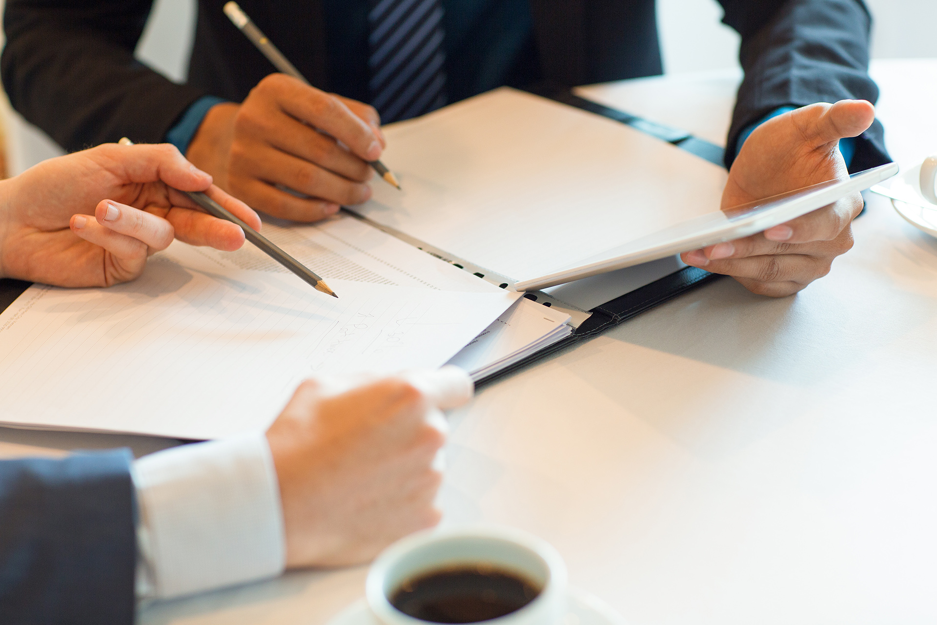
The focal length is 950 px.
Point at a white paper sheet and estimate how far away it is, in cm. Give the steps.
Location: (534, 184)
Edges: (374, 186), (723, 186)
Size in the image = 723 - 374 = 349 px
Physical size ~ 24.0 cm
Distance = focal length * physical size / size in the image = 950 * 24.0 / 349 = 65.3 cm
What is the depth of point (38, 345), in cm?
48.0
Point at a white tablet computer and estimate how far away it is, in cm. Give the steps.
Location: (714, 228)
Edges: (517, 289), (897, 172)
Size in the image = sqrt((897 - 517)**2 + (289 - 172)**2) = 398 px
Physical size ~ 19.3 cm
Distance = focal length * physical size / size in the image = 950 * 19.3 / 398 = 46.1 cm
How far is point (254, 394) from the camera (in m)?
0.45
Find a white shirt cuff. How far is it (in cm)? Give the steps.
Location: (208, 517)
Edges: (150, 596), (264, 437)
Size in the image = sqrt((264 - 150)**2 + (596 - 437)**2) = 196 px
Physical size ~ 7.8 cm
Distance = focal length * physical size / size in the image = 950 * 7.8 / 196 = 37.8 cm
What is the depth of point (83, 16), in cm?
84.1
